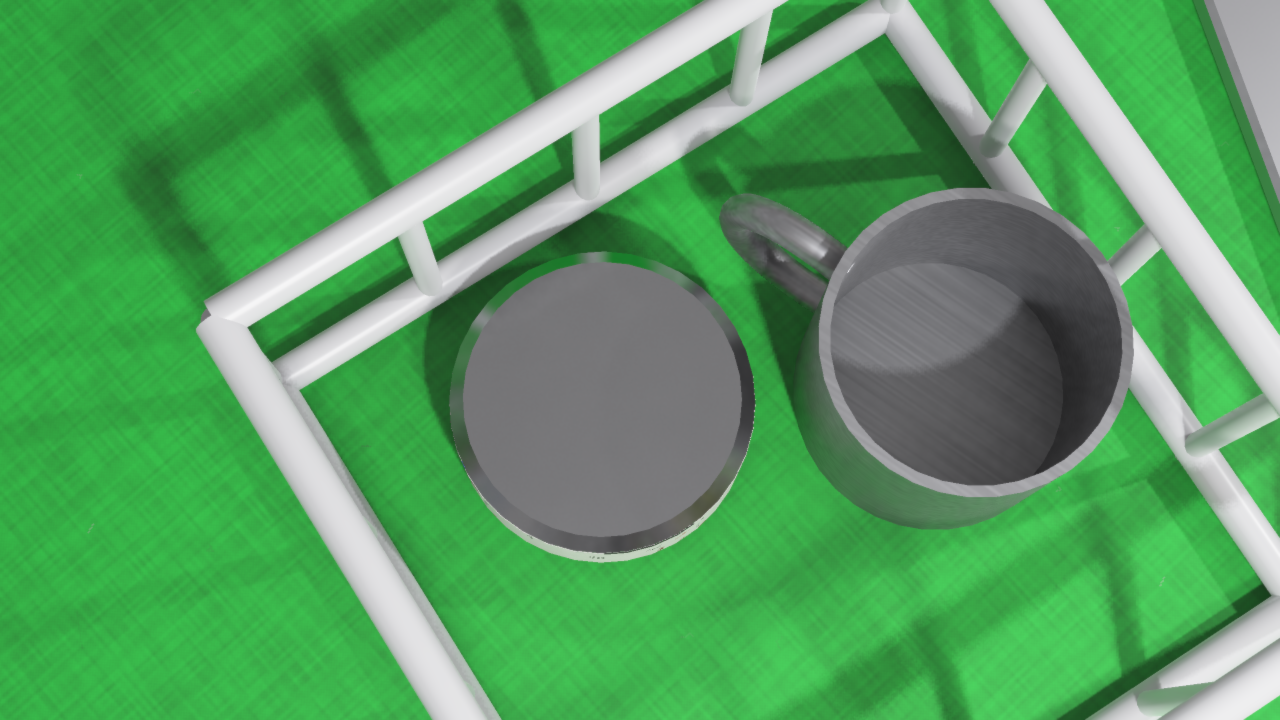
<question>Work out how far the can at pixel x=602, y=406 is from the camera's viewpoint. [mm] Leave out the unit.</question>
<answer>578</answer>
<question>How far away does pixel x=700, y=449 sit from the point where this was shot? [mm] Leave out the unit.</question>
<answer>576</answer>
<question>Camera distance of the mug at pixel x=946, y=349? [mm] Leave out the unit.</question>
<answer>614</answer>
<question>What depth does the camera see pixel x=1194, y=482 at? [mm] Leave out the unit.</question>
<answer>604</answer>
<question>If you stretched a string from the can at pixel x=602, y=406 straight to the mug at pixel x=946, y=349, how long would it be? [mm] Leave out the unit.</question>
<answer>108</answer>
